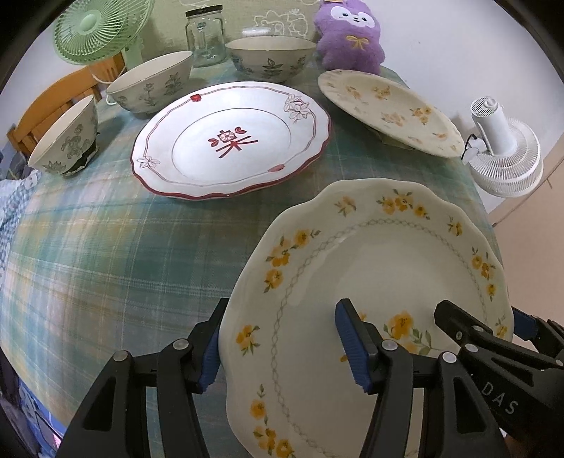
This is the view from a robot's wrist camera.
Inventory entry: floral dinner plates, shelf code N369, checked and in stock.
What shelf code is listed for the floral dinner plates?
The shelf code listed is N369.

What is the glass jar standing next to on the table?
The glass jar is standing next to bowls with a floral pattern.

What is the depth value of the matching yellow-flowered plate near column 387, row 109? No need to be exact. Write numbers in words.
Nine inches.

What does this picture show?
It shows a table with a checked cloth holding floral plates and bowls, a glass jar and a purple toy, with fans nearby and black gripper fingers in the foreground.

